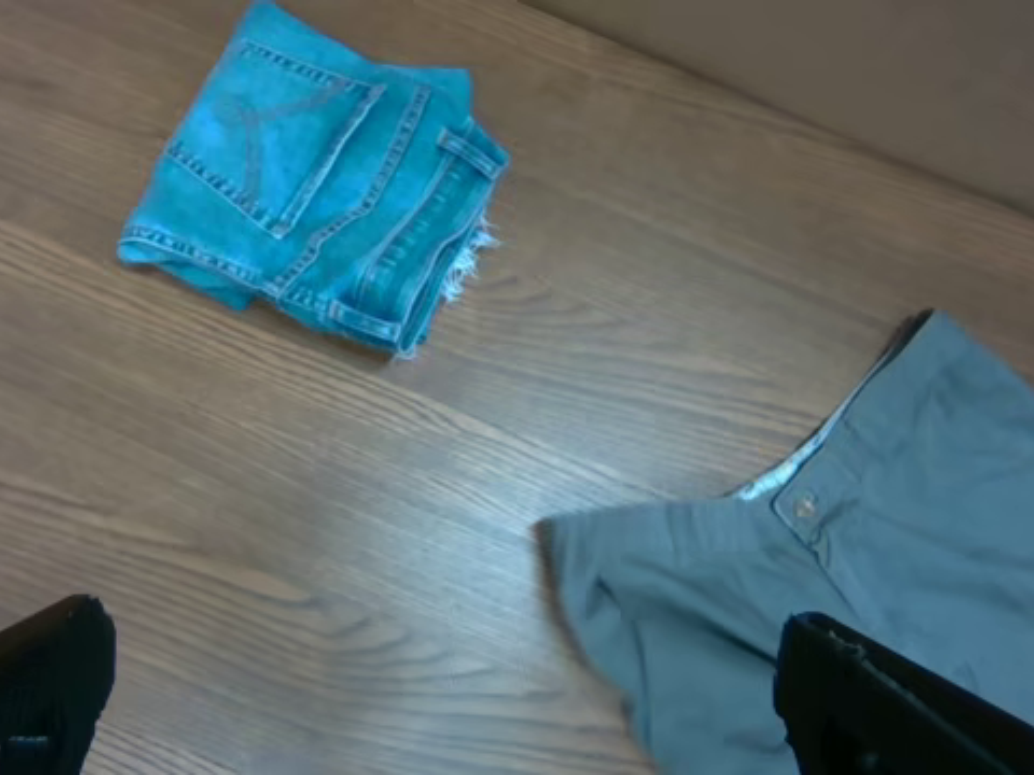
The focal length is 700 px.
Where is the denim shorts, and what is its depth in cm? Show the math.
Location: (330, 164)
Edge pixels: (177, 129), (490, 238)
Span in the image = √((490 − 177)² + (238 − 129)²) = 331 px
Actual span ≈ 24.6 cm
Depth = focal length × actual span ÷ span in the image = 700 × 24.6 ÷ 331 = 52.0 cm
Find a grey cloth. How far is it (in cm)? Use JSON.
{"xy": [938, 528], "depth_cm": 55.1}
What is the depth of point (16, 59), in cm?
56.2
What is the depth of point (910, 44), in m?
0.524
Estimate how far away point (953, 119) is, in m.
0.571
